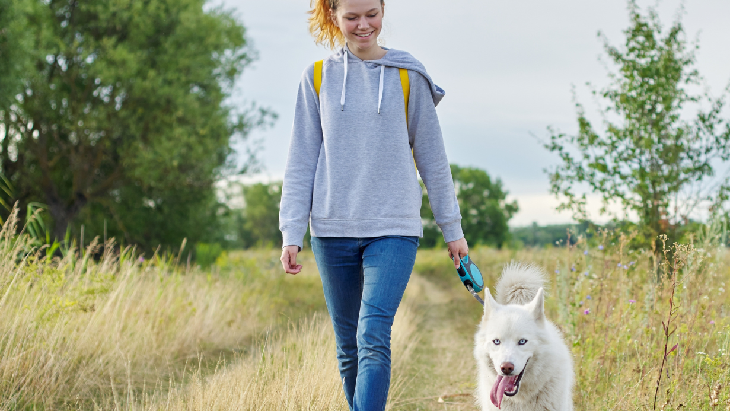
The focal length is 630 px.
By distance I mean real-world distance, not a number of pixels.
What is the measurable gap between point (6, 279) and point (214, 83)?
1566 centimetres

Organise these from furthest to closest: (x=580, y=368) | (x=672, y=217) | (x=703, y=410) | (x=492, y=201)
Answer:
(x=492, y=201), (x=672, y=217), (x=580, y=368), (x=703, y=410)

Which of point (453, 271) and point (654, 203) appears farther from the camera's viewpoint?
point (453, 271)

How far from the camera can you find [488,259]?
20267mm

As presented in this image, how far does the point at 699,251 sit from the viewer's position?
3.96 m

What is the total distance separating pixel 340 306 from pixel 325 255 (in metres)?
0.28

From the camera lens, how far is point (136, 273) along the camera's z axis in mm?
7283

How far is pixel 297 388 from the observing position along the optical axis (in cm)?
371

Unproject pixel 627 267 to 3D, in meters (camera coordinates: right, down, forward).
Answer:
(2.20, 0.52, 5.12)

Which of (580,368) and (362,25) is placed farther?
(580,368)

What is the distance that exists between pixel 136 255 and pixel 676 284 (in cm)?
1857

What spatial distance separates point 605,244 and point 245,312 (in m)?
4.59

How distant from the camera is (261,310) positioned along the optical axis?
8.74m

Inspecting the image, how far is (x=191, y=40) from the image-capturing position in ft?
62.2

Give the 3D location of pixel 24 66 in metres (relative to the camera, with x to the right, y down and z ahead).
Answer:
(-7.23, -2.97, 14.49)

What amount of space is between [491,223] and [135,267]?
55.4m

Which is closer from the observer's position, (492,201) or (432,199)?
(432,199)

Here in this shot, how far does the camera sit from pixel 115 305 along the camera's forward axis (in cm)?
601

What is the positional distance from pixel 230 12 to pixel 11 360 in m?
18.9

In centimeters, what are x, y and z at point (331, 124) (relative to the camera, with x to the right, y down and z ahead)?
(-15, -38, 308)

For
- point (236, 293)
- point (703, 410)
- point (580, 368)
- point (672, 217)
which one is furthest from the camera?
point (236, 293)

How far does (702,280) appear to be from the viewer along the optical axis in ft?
15.1

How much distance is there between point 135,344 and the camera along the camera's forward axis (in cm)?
551
